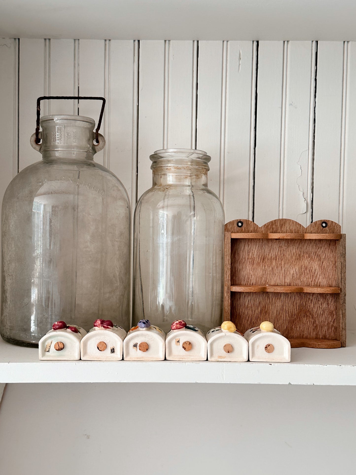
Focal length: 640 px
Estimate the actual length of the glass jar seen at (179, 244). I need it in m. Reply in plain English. My estimate is 0.258m.
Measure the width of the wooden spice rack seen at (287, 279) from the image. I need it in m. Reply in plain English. My estimate is 0.199m.
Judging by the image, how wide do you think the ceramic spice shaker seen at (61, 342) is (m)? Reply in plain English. Looks like 0.051m.
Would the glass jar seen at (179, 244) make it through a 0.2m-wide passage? yes
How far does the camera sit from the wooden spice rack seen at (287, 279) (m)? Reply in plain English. Its depth is about 0.894m.
